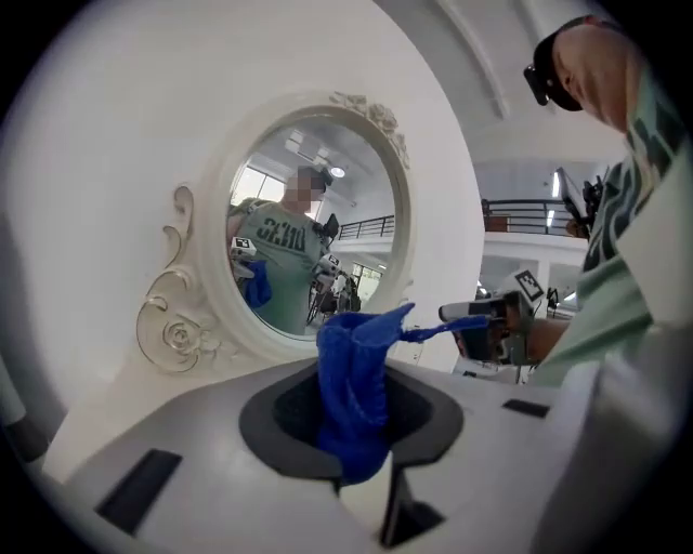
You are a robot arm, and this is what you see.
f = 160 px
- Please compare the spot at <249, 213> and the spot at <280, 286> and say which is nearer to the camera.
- The spot at <249, 213>.
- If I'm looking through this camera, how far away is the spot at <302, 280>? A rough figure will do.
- Approx. 13 in.
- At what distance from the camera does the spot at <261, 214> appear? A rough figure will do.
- Approx. 11 in.
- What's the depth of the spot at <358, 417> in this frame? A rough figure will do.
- Approx. 3 in.
